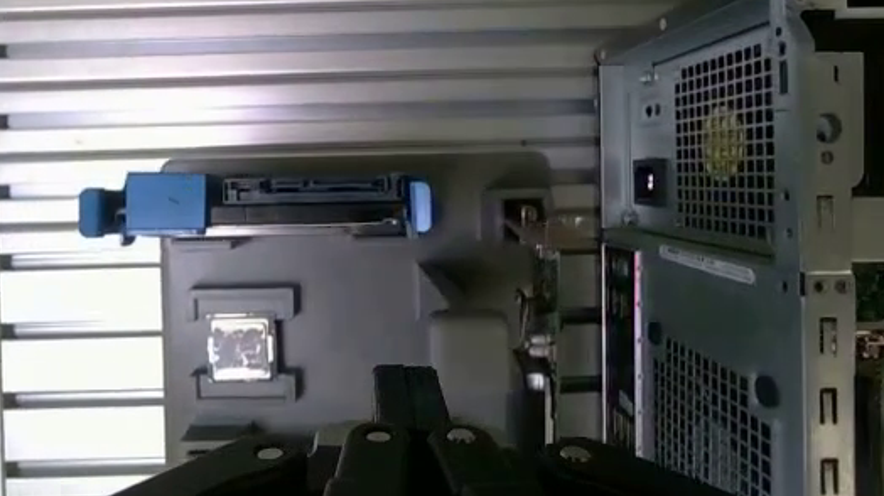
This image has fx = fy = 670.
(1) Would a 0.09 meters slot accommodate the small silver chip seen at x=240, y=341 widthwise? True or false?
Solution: true
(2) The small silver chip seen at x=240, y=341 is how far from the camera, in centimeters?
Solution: 35.5
